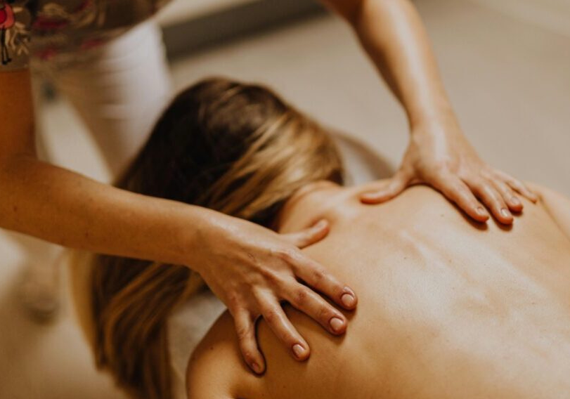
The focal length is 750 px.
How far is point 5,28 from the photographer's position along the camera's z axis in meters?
1.02

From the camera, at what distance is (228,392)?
1.01 metres

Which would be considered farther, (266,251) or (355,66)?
(355,66)

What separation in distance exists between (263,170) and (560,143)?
4.50ft

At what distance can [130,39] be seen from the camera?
5.33 ft

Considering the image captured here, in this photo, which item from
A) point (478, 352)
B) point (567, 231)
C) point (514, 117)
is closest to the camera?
point (478, 352)

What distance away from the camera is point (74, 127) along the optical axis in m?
2.56

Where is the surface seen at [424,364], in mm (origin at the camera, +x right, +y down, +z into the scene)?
(166, 197, 894)

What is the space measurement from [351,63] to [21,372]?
1.62m

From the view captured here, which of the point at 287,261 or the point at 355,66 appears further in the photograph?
the point at 355,66

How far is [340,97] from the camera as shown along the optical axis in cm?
260

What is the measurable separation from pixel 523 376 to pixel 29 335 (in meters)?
1.34

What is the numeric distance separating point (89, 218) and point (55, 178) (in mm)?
77

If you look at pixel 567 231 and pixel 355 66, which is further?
pixel 355 66

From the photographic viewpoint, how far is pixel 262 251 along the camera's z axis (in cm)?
101

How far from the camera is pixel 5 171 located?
1.06 meters

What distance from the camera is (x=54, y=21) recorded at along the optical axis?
1.25 meters

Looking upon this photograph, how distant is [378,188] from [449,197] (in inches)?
4.8

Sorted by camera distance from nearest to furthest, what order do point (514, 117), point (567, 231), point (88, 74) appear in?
1. point (567, 231)
2. point (88, 74)
3. point (514, 117)

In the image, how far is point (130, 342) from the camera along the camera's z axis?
136 cm

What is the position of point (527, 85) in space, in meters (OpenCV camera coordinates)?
(0.83, -0.39, 2.55)

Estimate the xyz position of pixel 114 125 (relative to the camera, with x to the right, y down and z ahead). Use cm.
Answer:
(-38, -17, 166)

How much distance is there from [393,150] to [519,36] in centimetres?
88
